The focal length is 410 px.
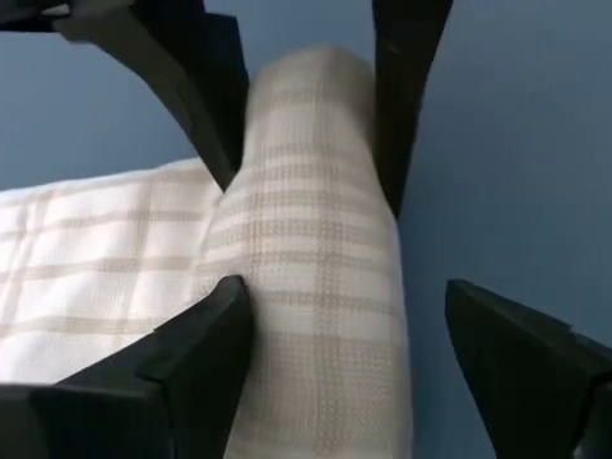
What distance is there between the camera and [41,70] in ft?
0.968

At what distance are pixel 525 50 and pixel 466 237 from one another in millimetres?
90

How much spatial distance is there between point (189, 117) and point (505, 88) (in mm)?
125

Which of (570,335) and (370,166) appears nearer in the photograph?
(570,335)

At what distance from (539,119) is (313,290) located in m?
0.118

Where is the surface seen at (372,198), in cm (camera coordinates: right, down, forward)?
(1.9, -0.9, 11.8)

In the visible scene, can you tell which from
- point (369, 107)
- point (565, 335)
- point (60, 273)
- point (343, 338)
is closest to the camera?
point (565, 335)

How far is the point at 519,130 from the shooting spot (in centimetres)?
15.6

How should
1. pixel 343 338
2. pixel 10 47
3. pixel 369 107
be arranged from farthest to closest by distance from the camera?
1. pixel 10 47
2. pixel 369 107
3. pixel 343 338

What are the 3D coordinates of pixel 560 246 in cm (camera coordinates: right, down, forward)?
(8.4, 0.6, 13.4)

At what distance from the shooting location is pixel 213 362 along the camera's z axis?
0.247 feet

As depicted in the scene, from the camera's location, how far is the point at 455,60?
0.592 feet

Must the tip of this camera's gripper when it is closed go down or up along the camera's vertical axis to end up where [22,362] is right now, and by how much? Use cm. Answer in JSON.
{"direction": "down", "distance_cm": 3.8}

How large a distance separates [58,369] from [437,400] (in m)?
0.153

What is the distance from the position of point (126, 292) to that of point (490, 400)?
0.149m

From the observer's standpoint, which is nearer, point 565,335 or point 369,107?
point 565,335

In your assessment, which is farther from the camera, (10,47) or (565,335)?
(10,47)

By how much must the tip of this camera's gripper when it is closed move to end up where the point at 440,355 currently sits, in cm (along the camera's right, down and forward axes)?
(3.1, 2.0, 2.2)

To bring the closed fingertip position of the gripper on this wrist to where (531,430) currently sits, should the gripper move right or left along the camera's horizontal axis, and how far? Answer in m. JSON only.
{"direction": "right", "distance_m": 0.027}

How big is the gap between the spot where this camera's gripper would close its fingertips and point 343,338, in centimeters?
1.3

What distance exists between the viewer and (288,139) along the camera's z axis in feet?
0.396

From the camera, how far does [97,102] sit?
255 mm

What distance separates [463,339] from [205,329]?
59 millimetres

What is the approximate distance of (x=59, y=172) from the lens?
0.776 ft

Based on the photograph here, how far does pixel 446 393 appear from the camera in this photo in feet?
0.415

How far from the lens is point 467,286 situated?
3.86 inches

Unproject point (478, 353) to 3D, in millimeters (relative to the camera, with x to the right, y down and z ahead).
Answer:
(37, 27, 88)
